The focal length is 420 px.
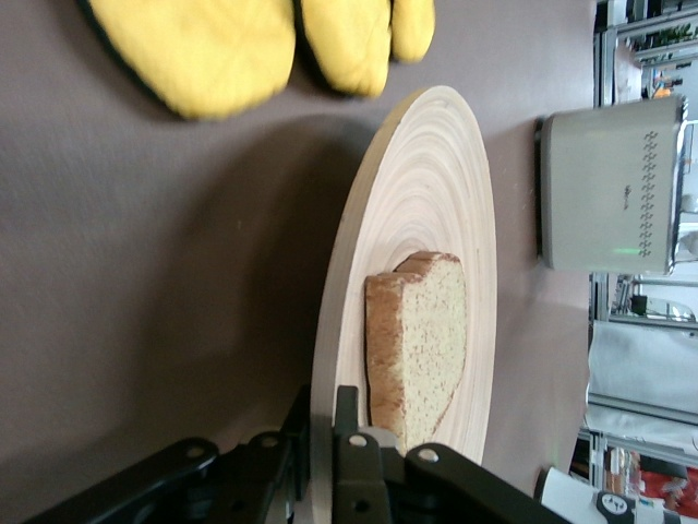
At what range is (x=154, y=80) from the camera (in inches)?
5.53

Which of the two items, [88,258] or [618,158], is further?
[618,158]

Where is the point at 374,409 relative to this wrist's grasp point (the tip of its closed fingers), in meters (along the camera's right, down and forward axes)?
(0.022, 0.011, 0.051)

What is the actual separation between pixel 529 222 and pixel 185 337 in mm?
581

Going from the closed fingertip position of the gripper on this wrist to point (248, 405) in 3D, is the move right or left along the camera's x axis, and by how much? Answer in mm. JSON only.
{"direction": "left", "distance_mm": 39}

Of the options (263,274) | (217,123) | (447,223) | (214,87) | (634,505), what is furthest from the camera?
(634,505)

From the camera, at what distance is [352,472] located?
0.100 m

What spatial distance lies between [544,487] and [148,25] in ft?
3.018

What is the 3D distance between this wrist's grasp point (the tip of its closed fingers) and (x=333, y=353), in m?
0.040

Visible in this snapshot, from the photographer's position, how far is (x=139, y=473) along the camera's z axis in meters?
0.102

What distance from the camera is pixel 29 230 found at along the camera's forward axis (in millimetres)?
126

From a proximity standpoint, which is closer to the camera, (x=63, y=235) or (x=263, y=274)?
(x=63, y=235)

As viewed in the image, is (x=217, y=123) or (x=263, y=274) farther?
(x=263, y=274)

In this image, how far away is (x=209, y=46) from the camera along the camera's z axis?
15.1 centimetres

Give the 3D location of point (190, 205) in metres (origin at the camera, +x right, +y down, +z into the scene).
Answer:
(-0.065, -0.024, 0.169)

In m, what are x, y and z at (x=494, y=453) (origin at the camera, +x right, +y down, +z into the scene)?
(0.181, 0.238, 0.536)

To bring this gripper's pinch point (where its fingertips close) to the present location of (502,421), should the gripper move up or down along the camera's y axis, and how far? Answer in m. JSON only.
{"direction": "down", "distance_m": 0.143}

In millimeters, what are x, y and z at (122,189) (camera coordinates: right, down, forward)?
(-81, -27, 147)

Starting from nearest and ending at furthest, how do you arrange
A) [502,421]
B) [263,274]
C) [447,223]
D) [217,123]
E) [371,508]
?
[371,508], [217,123], [263,274], [447,223], [502,421]

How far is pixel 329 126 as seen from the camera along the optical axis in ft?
0.785

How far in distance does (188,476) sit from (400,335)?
0.128 m

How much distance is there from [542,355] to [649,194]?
32.1cm

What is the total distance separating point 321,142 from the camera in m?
0.234

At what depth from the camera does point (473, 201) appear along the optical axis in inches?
13.18

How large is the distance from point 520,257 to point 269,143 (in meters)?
0.489

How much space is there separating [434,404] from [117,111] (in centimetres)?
22.7

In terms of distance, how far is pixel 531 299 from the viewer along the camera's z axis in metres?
0.662
